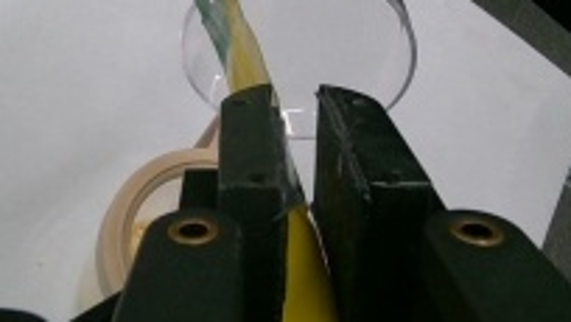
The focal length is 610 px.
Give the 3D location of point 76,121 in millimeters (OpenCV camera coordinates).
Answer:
(-113, -21, 320)

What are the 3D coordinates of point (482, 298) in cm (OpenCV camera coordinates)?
(2.0, 1.4, 6.4)

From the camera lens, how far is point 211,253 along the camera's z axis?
70 millimetres

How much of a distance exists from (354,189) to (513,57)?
0.425m

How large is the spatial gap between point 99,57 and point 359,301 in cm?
29.1

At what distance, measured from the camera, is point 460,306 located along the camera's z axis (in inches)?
2.57

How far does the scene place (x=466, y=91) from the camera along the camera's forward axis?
1.435ft

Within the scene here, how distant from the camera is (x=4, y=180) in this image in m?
0.293

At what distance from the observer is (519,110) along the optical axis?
448mm

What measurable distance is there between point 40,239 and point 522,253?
26.4 cm

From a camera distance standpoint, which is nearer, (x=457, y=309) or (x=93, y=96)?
(x=457, y=309)

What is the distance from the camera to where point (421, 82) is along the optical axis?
424 mm

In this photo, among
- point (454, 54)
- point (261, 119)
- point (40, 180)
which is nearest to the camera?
point (261, 119)

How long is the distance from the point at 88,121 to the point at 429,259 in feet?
0.918

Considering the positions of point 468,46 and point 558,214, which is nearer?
point 468,46

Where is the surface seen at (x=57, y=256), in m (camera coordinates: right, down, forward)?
(-0.111, 0.046, 0.290)

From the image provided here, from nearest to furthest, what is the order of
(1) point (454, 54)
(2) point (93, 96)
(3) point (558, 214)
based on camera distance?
(2) point (93, 96)
(1) point (454, 54)
(3) point (558, 214)

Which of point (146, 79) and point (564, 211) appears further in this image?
point (564, 211)

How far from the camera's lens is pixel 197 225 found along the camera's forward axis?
2.96 inches

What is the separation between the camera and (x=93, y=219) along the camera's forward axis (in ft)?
0.995

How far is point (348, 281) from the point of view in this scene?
86mm

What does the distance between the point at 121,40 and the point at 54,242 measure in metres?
0.127

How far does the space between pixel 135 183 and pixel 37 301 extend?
10.1 cm
